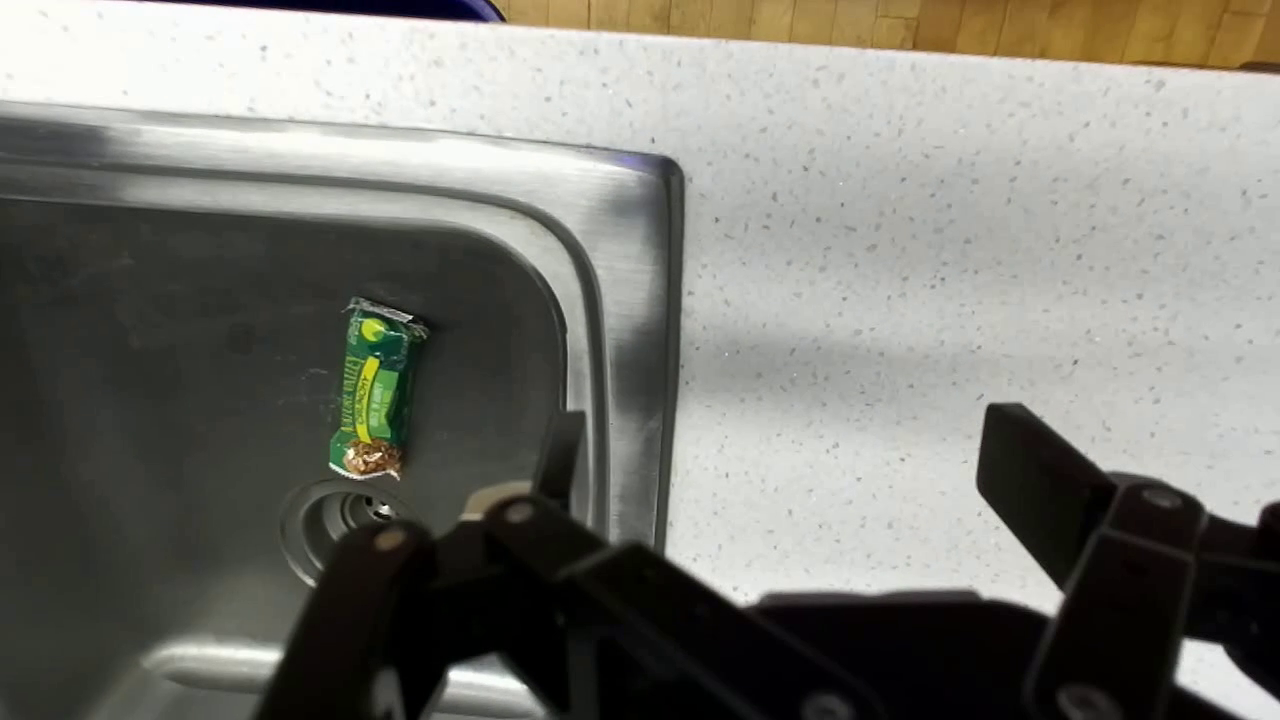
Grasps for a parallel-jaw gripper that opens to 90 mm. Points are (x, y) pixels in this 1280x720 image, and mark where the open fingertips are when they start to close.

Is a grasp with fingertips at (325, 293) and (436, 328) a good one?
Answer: No

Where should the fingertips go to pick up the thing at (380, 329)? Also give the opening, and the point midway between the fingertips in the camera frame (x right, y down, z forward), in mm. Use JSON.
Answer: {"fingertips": [[337, 381], [424, 407]], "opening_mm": 58, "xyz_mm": [-174, 28, 478]}

